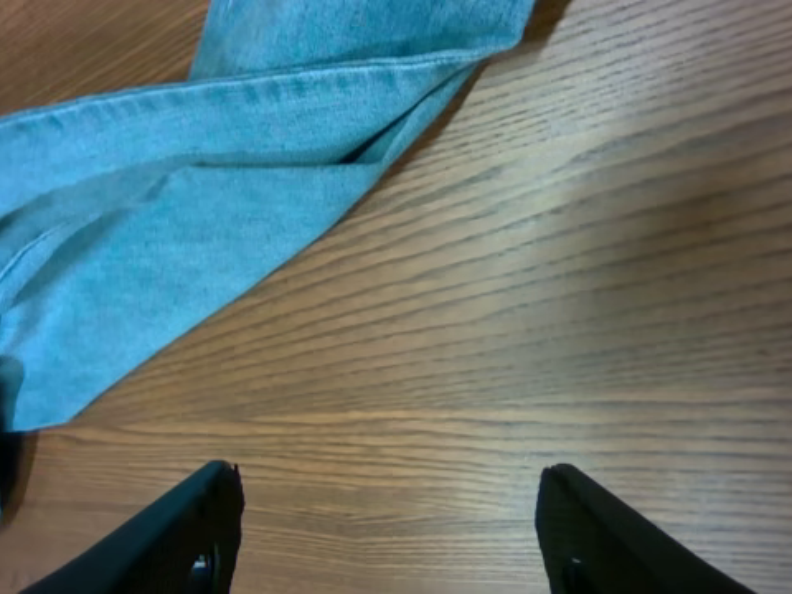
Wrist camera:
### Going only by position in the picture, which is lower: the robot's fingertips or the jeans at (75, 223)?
The robot's fingertips

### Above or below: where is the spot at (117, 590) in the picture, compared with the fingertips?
Below

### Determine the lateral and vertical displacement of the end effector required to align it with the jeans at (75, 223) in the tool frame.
Left 19.7 cm / down 2.6 cm

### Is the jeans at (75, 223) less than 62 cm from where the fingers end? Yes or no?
Yes

